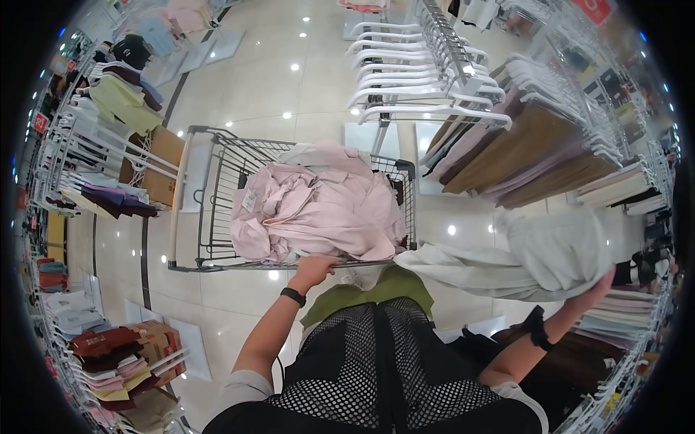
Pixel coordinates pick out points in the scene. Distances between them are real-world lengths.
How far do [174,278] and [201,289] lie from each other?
241 millimetres

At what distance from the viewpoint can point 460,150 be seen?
0.887 meters

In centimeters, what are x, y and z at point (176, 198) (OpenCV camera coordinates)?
(-58.3, -5.0, 57.4)

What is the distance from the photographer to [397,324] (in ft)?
1.262

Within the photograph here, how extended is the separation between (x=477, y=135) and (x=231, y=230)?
3.299 ft

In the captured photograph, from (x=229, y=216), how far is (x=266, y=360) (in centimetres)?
52.3

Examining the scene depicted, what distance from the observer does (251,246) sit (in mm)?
727

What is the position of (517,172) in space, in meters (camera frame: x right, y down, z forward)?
(0.880, -0.217, 0.925)

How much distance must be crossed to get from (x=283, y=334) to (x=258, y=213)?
1.697 feet

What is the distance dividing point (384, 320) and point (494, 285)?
1.132 ft

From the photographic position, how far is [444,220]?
1889 mm

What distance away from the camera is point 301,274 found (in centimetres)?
58.1

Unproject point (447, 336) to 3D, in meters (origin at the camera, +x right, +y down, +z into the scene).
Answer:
(0.709, 0.910, 1.359)

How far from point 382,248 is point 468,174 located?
74.2 cm

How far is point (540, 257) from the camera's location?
0.326 meters

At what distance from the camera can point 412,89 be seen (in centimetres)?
37.8

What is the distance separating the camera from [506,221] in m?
0.482

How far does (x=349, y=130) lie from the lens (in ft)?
5.297
